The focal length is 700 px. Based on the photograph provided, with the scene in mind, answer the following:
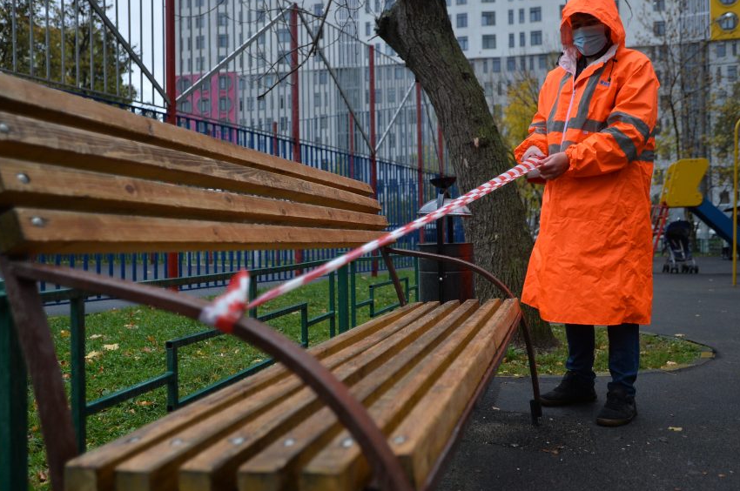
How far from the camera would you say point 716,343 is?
595 cm

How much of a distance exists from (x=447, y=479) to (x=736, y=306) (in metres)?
7.21

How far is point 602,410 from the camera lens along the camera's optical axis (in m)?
3.51

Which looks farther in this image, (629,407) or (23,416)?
(629,407)

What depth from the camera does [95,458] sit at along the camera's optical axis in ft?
4.07

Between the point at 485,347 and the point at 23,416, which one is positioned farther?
the point at 485,347

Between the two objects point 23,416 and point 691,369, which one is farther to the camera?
point 691,369

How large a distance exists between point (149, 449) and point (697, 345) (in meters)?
5.54

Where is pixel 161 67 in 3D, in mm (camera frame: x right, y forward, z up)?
(-2048, 6773, 1749)

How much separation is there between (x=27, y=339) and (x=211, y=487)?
1.73 ft

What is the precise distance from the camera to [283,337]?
128 centimetres

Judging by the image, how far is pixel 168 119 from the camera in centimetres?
674

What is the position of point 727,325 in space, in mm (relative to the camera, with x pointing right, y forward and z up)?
(3526, 6989, -784)

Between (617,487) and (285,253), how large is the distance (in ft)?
26.1

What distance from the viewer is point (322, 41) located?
1156 cm

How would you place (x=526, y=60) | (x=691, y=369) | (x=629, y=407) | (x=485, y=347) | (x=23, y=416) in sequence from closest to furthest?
(x=23, y=416)
(x=485, y=347)
(x=629, y=407)
(x=691, y=369)
(x=526, y=60)

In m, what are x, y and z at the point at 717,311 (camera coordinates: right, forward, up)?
(4.03, 8.19, -0.76)

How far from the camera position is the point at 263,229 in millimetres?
2440

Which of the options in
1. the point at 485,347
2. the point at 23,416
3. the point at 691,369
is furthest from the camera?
the point at 691,369

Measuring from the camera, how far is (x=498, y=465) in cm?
295

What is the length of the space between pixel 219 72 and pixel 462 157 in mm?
3385

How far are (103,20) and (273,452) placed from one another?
589 cm

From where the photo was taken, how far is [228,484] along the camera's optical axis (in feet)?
4.00
